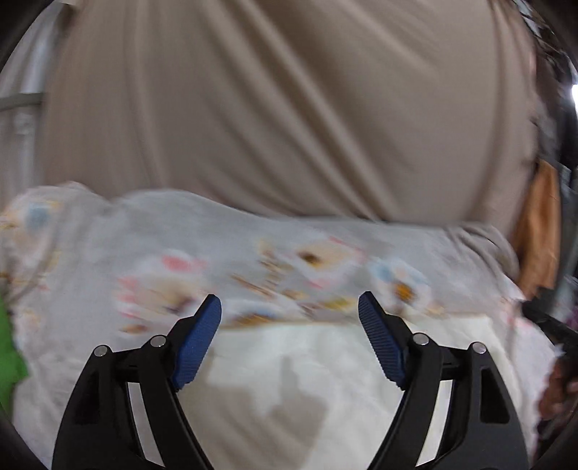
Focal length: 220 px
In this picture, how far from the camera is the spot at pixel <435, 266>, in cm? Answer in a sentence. Measured from the camera, the spot at pixel <435, 266> is 50.4 centimeters away.
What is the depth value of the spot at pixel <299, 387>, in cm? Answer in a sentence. The camera's distance to the spot at pixel <299, 387> comes out to 23.2 centimeters.
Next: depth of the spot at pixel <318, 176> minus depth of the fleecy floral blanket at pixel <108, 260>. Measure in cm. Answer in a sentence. Subtracting the depth of the fleecy floral blanket at pixel <108, 260> from that of the spot at pixel <318, 176> gives 14.7 centimeters.
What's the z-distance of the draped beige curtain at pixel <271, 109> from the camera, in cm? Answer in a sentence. The camera sees the draped beige curtain at pixel <271, 109> at a depth of 38.9 centimeters.
